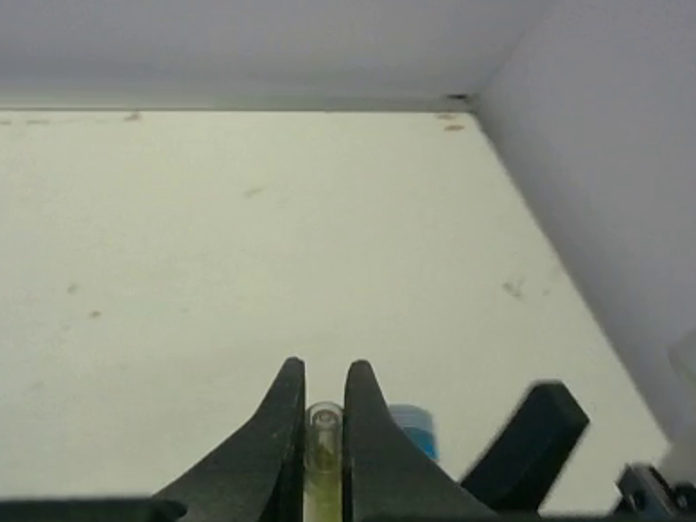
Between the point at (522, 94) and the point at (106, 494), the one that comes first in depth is the point at (106, 494).
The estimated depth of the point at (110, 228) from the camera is 58.5 cm.
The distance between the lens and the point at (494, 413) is 65.0 cm.
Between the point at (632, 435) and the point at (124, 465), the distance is 51.1 cm.
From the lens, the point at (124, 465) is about 48.1 cm away.
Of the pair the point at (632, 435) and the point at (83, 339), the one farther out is the point at (632, 435).
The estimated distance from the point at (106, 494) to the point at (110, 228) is 22.1 cm.
